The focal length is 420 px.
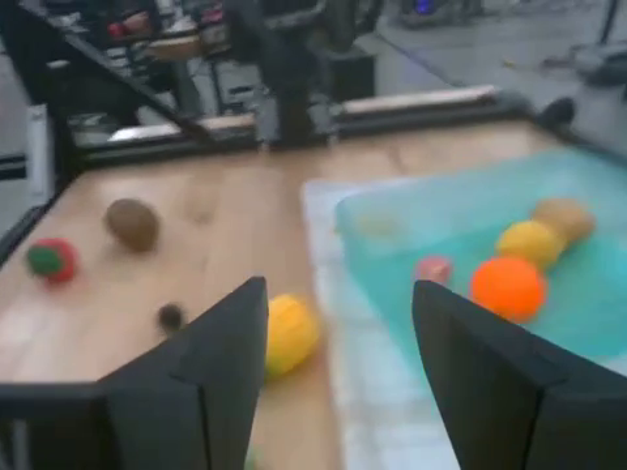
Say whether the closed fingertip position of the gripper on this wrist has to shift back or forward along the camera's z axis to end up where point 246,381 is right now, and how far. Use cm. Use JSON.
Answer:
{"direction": "back", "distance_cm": 2.8}

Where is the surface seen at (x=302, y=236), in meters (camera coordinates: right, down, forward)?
(-0.012, 0.002, 0.456)

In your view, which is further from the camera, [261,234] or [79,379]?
[261,234]

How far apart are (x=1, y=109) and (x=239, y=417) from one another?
4.634 meters

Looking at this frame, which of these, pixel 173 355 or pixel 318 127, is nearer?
pixel 173 355

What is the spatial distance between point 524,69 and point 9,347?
154.74 inches

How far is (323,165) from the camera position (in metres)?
0.600

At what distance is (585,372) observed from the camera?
0.205 ft

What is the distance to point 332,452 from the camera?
256 millimetres

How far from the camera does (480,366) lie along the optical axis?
78 mm

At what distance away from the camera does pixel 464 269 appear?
0.387 metres

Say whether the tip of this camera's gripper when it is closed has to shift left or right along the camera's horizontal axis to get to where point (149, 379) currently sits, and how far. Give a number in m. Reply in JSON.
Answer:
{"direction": "left", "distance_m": 0.031}

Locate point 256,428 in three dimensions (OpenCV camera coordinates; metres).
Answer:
(-0.037, 0.126, 0.273)

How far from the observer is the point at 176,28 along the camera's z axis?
1818 mm

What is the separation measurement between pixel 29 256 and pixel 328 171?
36.4 centimetres

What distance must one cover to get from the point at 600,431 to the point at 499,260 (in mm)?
305

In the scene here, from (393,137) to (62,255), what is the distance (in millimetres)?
480

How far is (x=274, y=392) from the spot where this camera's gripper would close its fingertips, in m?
0.211

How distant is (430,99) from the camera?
74.5 centimetres

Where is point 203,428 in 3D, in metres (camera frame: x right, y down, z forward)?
(-0.015, 0.027, 0.058)

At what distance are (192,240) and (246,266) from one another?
87mm

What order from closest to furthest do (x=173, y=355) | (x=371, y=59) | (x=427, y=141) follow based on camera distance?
(x=173, y=355)
(x=427, y=141)
(x=371, y=59)

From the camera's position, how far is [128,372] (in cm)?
6.0

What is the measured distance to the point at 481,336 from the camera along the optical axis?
0.077m

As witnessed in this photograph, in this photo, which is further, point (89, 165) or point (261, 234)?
point (89, 165)

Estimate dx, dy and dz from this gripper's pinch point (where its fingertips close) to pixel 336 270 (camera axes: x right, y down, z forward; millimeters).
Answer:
(13, 16, 288)

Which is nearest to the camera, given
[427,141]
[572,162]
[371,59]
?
[572,162]
